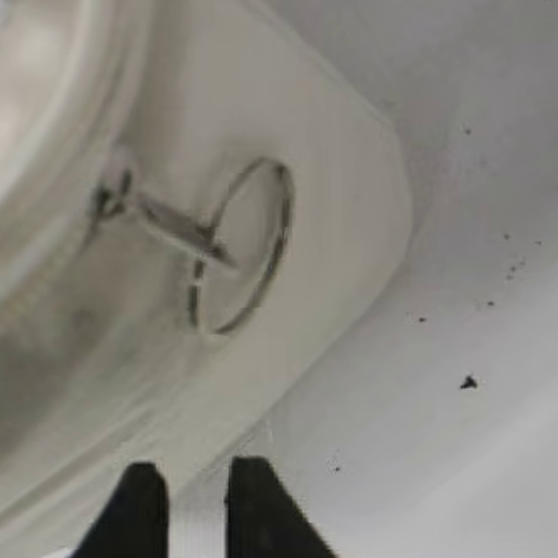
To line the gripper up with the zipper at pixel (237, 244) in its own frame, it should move 0.7 centimetres right and 3.7 centimetres up.
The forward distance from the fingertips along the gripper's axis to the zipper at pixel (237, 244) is 2.1 centimetres.
